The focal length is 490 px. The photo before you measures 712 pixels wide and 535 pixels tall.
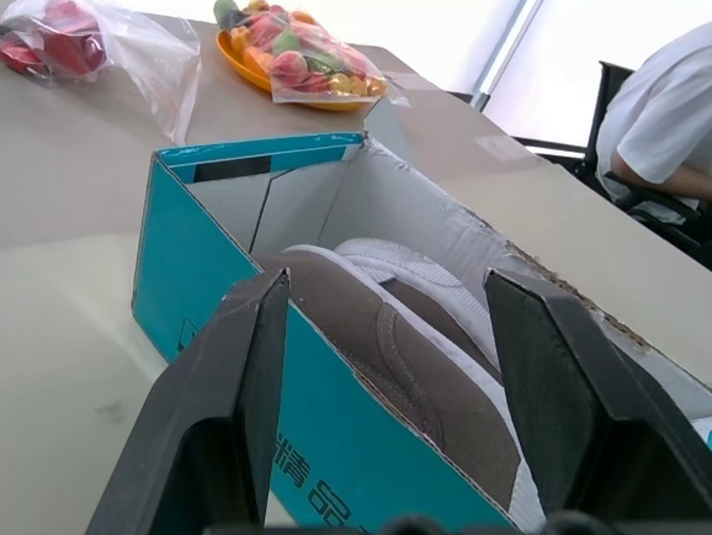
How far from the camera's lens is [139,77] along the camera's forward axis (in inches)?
13.87

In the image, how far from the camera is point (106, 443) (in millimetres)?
189

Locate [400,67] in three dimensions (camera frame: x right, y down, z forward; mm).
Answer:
(80, -357, 861)

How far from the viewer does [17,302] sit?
0.727ft

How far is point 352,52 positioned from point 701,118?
0.934 m

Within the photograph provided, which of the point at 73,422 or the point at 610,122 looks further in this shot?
the point at 610,122

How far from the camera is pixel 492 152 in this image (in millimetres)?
687

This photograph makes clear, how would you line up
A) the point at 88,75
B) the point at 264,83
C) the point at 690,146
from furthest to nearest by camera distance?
1. the point at 690,146
2. the point at 264,83
3. the point at 88,75

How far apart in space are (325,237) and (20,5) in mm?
321

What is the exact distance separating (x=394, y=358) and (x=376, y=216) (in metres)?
0.121

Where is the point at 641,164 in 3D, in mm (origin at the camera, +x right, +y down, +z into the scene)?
(689, -249, 1171)

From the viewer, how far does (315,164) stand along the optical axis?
0.261m

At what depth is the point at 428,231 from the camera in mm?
273

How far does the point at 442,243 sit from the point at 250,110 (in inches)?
11.68

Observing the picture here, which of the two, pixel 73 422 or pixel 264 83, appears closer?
pixel 73 422

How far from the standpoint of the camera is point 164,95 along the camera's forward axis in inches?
14.90

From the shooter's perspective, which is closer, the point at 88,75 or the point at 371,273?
the point at 371,273

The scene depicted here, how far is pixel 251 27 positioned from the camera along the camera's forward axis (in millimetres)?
547

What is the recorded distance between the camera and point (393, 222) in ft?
0.934

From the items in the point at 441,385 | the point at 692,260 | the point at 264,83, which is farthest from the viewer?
the point at 692,260

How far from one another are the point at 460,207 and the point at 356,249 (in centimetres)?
6.6

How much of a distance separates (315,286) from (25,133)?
257 millimetres

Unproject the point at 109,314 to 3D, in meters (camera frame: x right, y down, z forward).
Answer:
(-0.121, 0.023, 0.236)
